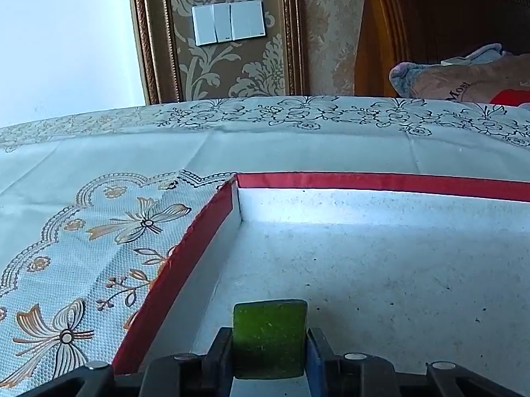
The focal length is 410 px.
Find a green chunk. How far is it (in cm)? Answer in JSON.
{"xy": [269, 330], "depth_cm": 13.9}
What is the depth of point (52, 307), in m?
0.214
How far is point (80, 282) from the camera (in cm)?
23.1
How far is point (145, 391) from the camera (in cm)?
8.1
